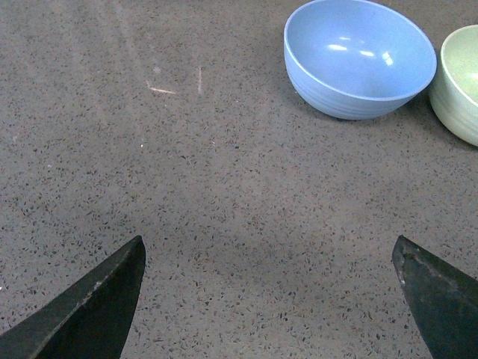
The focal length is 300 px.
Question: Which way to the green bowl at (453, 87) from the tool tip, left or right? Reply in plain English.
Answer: Right, as far as I can tell.

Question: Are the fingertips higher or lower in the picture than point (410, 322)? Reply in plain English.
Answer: The fingertips are higher in the picture.

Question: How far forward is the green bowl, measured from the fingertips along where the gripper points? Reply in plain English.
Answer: The green bowl is 0.176 metres ahead.

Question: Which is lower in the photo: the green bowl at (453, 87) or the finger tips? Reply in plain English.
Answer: The finger tips are lower in the photo.

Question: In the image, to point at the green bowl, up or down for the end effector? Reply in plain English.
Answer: Should be up.

